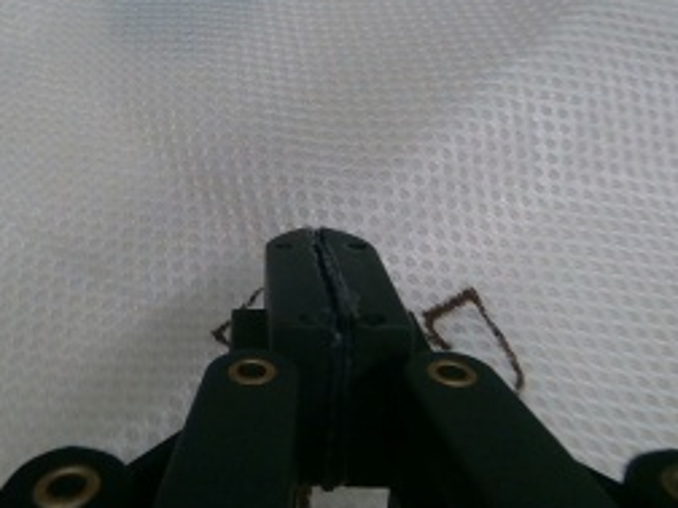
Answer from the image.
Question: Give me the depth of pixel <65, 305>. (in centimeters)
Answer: I'd estimate 13.2 centimeters.

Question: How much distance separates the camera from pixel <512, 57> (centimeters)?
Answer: 17.3 centimeters from the camera.

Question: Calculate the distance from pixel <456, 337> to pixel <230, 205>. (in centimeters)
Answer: ~6.3 centimeters

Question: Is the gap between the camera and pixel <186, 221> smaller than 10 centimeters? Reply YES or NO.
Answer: NO

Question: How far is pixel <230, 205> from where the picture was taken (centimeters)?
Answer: Depth: 14.7 centimeters.

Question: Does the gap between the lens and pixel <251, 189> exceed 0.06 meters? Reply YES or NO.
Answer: YES

